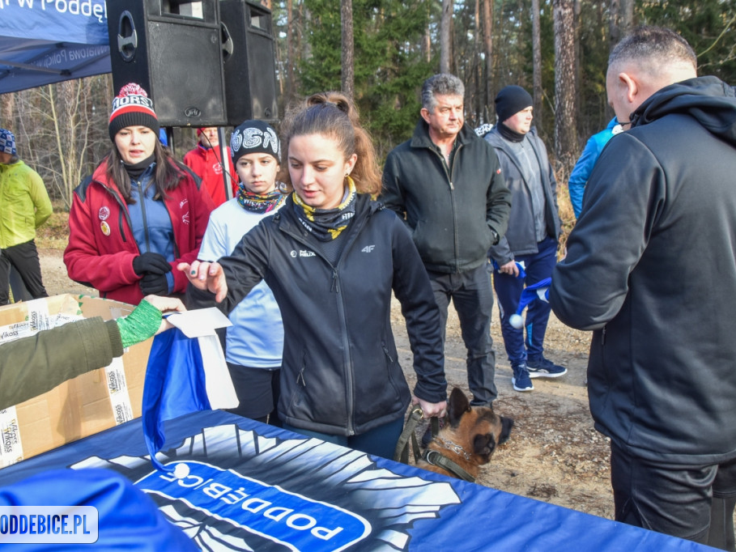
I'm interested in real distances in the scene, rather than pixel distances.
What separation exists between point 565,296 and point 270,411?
1.62 meters

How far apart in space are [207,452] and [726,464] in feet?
5.59

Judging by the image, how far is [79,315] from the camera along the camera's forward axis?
268cm

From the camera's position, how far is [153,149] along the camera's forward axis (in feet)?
10.8

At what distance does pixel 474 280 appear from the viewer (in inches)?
150

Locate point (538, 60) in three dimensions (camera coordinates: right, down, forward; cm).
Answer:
(551, -696, 1943)

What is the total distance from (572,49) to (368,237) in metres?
13.6

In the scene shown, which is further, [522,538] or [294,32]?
[294,32]

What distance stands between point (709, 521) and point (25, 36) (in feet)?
18.4

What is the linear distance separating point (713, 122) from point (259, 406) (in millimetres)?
2174

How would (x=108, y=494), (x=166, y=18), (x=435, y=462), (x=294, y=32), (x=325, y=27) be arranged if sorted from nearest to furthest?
(x=108, y=494) < (x=435, y=462) < (x=166, y=18) < (x=325, y=27) < (x=294, y=32)

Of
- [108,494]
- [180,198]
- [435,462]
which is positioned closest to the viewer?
[108,494]

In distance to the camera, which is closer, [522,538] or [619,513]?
[522,538]

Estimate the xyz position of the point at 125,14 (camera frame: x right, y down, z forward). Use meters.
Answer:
(-1.72, -1.85, 4.33)

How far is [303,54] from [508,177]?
92.3 feet

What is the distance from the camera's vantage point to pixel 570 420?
407 cm

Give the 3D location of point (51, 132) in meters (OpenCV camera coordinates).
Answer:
(-9.71, -4.41, 18.81)

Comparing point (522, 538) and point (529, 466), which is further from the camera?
point (529, 466)

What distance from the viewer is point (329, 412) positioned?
219 centimetres

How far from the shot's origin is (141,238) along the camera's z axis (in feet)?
10.5

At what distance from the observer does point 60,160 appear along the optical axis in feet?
63.0

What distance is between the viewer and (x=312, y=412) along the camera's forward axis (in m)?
2.20

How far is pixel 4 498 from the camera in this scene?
0.98m
